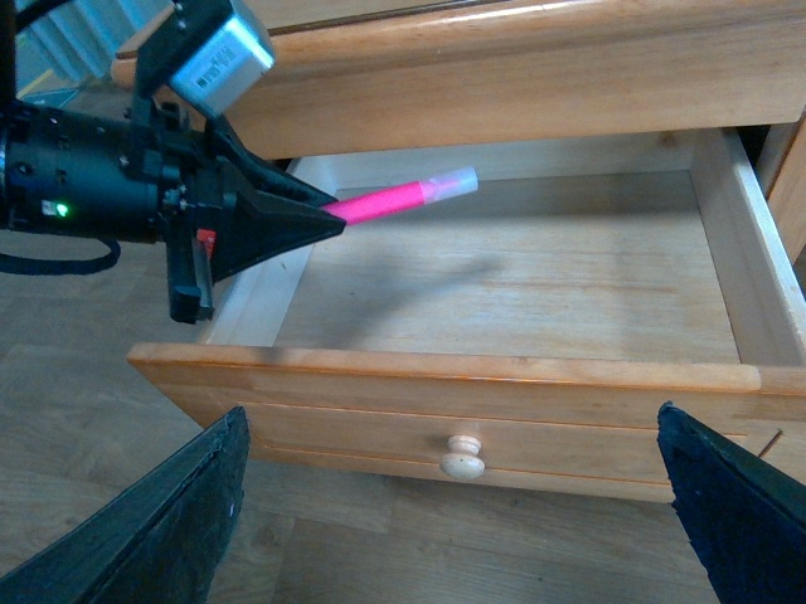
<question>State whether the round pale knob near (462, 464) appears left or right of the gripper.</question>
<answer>Right.</answer>
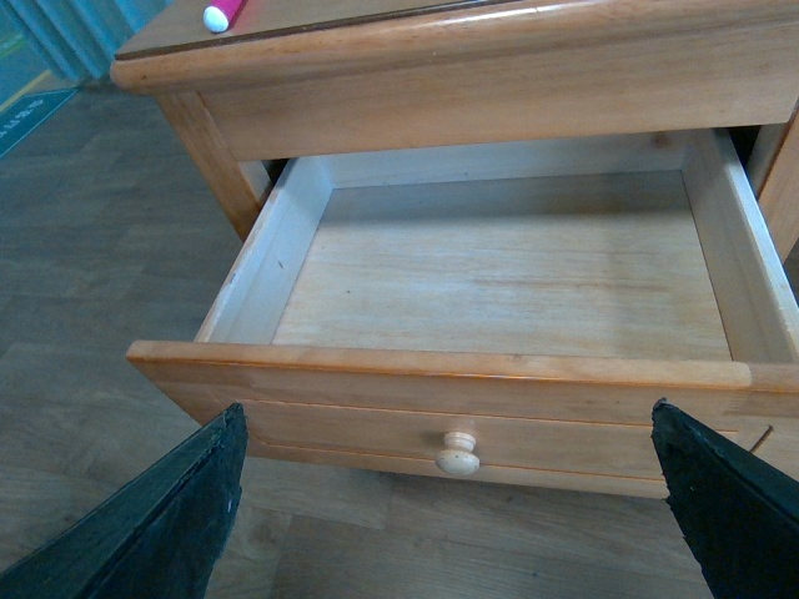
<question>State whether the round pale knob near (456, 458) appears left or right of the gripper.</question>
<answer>Right.</answer>
